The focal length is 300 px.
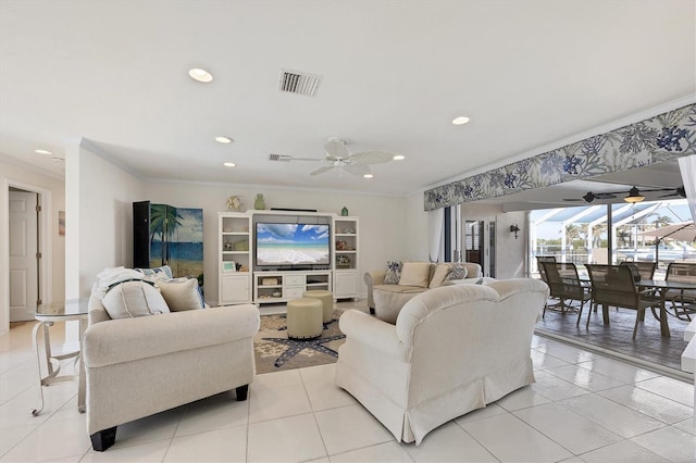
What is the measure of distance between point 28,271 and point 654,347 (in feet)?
29.0

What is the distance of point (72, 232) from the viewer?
3.37 m

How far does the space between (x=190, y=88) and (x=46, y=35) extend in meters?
0.79

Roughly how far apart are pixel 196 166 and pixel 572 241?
780cm

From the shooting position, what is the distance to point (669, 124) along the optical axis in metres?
2.56

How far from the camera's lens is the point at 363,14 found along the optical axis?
158 cm

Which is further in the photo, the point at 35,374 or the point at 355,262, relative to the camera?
the point at 355,262

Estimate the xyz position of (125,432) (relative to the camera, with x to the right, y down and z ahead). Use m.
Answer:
(-1.50, 1.35, 2.01)

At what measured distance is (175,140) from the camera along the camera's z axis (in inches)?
138

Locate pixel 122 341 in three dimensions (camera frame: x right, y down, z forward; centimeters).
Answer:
(-139, 68, 184)

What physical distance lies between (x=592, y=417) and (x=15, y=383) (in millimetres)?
4791

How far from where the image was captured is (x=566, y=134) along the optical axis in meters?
3.27

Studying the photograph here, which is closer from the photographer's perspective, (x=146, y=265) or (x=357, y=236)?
(x=146, y=265)

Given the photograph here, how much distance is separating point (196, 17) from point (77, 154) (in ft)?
9.65

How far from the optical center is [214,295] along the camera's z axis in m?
5.96

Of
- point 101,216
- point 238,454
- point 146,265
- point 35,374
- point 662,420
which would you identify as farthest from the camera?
point 146,265

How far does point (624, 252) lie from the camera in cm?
550

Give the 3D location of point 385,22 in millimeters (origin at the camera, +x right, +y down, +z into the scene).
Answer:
(206, -1148, 1636)

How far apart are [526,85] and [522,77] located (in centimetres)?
14

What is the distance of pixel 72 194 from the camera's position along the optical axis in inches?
133

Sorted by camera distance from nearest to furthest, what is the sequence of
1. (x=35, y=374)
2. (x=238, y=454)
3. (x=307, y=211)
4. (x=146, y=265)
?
1. (x=238, y=454)
2. (x=35, y=374)
3. (x=146, y=265)
4. (x=307, y=211)

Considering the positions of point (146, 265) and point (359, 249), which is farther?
point (359, 249)

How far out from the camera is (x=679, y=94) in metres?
2.40
